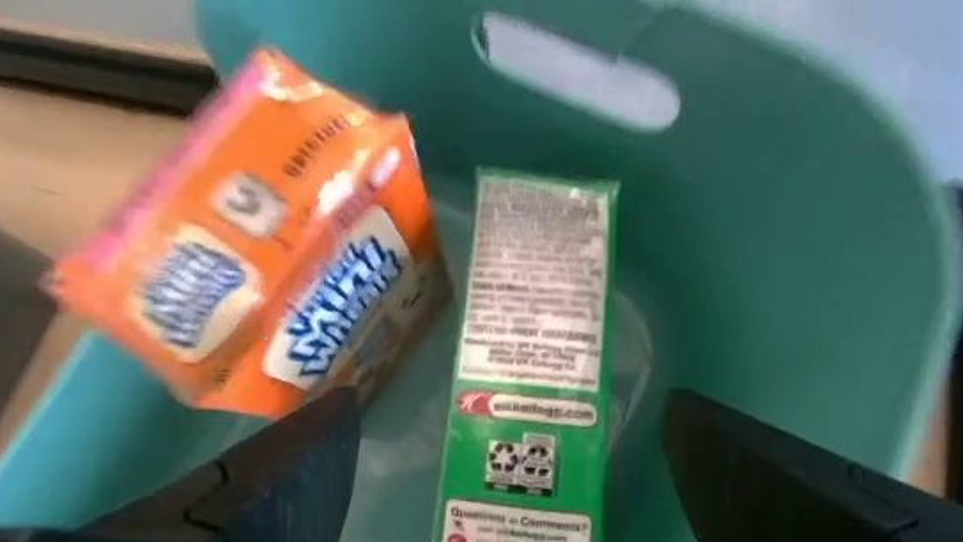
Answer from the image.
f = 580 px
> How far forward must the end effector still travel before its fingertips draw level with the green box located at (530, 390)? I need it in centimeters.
3.3 cm
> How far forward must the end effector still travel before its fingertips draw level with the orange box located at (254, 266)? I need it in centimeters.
1.2 cm
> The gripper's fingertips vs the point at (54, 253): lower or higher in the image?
lower
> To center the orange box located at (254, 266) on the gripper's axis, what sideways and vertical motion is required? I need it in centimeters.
left: 5.1 cm; up: 2.5 cm
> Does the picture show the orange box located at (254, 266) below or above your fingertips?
above
